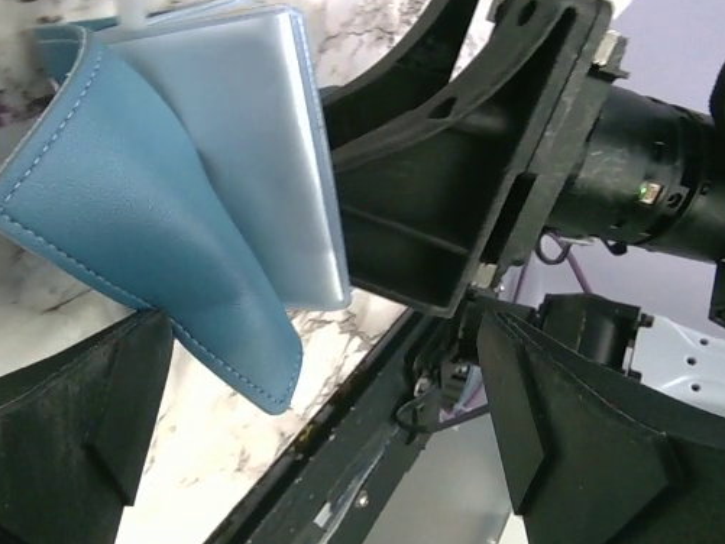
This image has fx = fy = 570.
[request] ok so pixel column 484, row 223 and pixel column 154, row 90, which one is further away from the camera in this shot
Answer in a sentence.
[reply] Pixel column 484, row 223 is more distant.
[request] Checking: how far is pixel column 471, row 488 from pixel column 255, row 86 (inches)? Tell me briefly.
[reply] approx 26 inches
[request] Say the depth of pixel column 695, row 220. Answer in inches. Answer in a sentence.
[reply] The camera is 8 inches from pixel column 695, row 220.
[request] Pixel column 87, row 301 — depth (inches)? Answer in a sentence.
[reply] Its depth is about 7 inches.
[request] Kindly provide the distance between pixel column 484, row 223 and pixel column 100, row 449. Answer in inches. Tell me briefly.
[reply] ~5 inches
